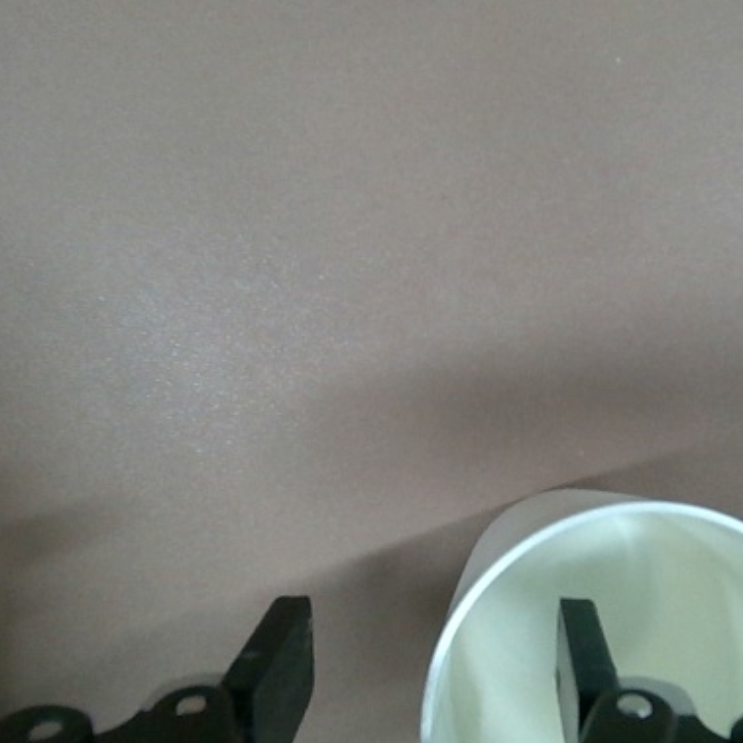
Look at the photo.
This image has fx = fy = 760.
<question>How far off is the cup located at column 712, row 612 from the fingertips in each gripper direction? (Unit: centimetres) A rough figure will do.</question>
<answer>right: 7, up: 0, forward: 3</answer>
